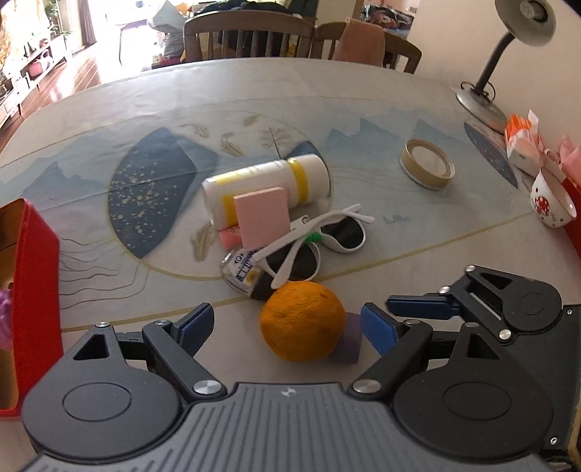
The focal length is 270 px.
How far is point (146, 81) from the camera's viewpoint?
0.379 meters

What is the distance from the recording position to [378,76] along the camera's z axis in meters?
0.492

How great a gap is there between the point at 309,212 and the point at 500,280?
179 mm

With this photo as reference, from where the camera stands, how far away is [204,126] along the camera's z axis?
1.030 ft

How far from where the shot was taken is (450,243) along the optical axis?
26.6 cm

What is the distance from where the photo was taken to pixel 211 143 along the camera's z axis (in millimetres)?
297

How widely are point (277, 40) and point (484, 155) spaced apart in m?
0.800

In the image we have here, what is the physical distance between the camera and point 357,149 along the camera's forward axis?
0.325m

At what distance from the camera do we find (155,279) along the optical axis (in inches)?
8.00

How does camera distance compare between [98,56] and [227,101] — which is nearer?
[227,101]

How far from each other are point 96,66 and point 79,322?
356.9 centimetres

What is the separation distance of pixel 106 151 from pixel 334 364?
1.137 feet

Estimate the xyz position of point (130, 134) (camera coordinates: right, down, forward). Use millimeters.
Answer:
(-206, -142, 296)

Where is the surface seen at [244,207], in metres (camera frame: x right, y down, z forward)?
(-0.031, -0.025, 0.196)

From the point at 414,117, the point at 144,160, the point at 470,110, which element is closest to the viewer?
the point at 144,160

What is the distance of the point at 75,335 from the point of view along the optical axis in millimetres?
164

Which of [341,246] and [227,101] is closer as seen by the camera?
[341,246]

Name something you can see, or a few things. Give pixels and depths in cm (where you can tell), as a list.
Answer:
- red box [35, 290]
- small glass jar [241, 270]
- purple block [348, 340]: 18.5 cm
- desk lamp [492, 59]
- spotted cup [552, 199]
- tape roll [426, 162]: 30.8 cm
